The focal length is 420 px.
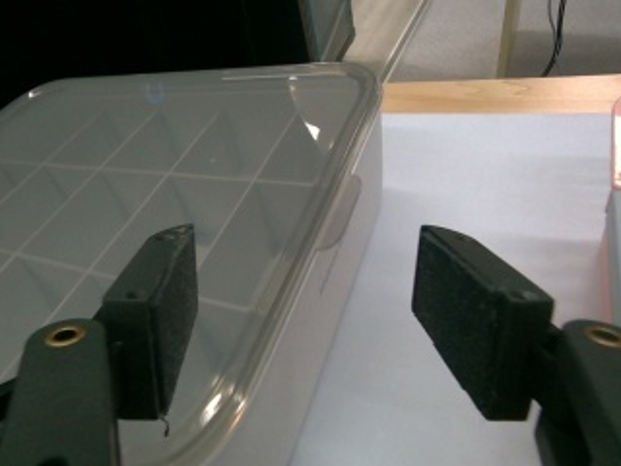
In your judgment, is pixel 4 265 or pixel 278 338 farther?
pixel 4 265

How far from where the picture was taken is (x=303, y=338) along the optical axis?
16.5cm

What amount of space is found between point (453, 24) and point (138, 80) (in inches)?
79.44

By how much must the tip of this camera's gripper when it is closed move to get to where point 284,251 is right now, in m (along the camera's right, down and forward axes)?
(-0.009, 0.000, 0.047)

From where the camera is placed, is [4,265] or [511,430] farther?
[4,265]

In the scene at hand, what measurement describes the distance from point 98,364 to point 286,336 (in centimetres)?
9.0

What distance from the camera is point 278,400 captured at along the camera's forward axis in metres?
0.148

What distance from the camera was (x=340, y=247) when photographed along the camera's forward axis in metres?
0.197

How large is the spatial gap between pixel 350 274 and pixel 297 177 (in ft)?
0.194

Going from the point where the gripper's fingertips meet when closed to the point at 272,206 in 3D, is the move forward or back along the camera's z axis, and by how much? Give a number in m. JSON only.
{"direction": "forward", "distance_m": 0.105}

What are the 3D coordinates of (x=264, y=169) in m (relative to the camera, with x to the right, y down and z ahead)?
(-0.026, -0.036, 0.240)

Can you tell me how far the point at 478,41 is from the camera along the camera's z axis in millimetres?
1819

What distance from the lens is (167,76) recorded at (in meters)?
0.313

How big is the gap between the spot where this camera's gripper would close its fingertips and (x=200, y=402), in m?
0.056

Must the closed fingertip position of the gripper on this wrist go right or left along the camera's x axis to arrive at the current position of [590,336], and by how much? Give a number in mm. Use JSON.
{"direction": "right", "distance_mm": 46}

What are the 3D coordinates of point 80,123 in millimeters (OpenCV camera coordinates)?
(-186, -89, 326)

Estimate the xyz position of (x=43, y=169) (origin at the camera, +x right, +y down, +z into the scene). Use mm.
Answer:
(-197, -47, 294)

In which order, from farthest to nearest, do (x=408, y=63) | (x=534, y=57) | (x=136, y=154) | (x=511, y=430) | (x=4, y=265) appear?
(x=408, y=63)
(x=534, y=57)
(x=136, y=154)
(x=4, y=265)
(x=511, y=430)

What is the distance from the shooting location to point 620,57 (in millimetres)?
1528

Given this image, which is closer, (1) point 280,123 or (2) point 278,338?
(2) point 278,338

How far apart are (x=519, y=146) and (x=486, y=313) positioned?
0.259 m

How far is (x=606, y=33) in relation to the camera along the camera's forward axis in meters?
1.652

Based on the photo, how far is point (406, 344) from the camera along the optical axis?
213 millimetres

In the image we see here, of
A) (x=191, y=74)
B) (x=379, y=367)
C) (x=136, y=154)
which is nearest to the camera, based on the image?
(x=379, y=367)

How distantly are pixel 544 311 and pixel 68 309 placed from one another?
0.203 meters

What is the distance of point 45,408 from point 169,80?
12.02 inches

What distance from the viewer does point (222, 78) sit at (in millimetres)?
294
